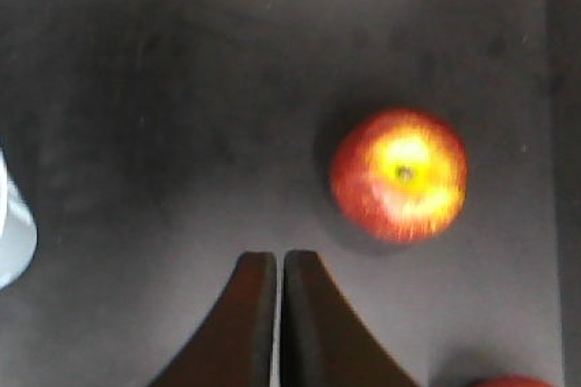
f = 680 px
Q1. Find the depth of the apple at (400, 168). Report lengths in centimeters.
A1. 35.8

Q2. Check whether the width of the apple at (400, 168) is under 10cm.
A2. yes

